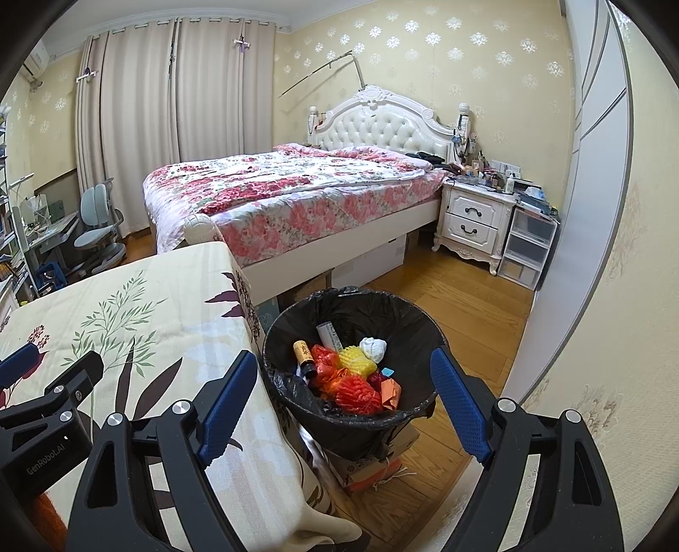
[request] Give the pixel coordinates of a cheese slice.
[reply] No cheese slice in view.
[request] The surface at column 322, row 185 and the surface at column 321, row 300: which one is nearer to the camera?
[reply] The surface at column 321, row 300.
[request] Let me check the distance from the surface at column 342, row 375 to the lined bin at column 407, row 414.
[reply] 15.2 cm.
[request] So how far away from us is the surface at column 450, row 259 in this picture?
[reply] 180.2 cm.
